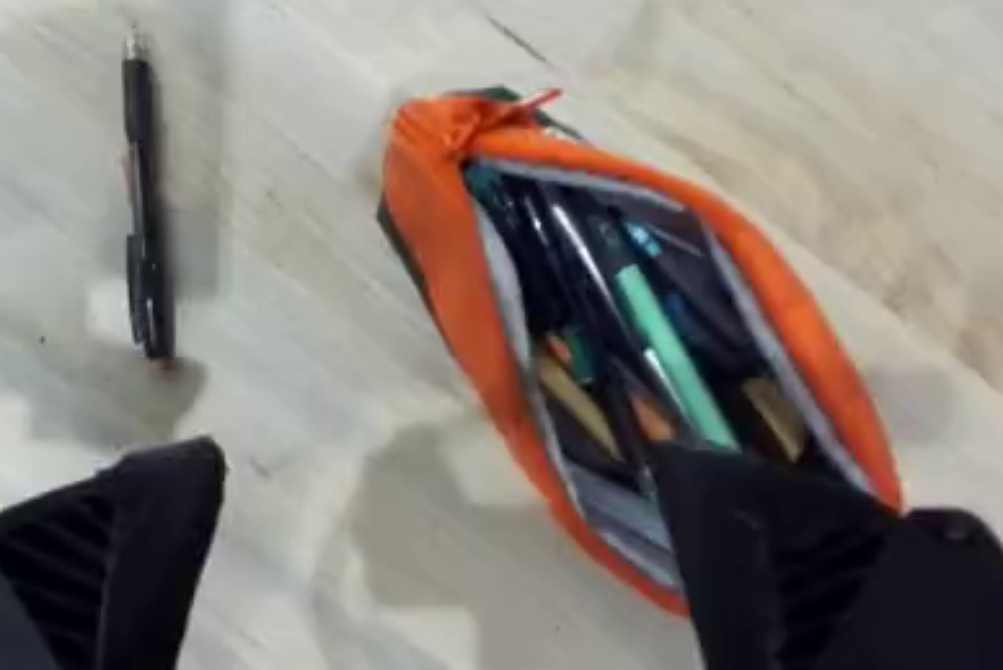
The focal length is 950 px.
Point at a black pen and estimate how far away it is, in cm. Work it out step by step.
Location: (146, 203)
Edge pixels: (132, 27), (154, 357)
Apparent size = √((154 − 132)² + (357 − 27)²) = 331 px
Actual size ≈ 14.3 cm
Depth = focal length × actual size ÷ apparent size = 950 × 14.3 ÷ 331 = 41.0 cm
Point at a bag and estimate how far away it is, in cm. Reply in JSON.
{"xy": [474, 177], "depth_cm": 30.8}
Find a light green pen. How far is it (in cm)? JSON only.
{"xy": [660, 345], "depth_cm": 34.7}
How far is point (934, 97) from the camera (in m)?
0.374
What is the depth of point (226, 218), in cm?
40.6
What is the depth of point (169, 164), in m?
0.408
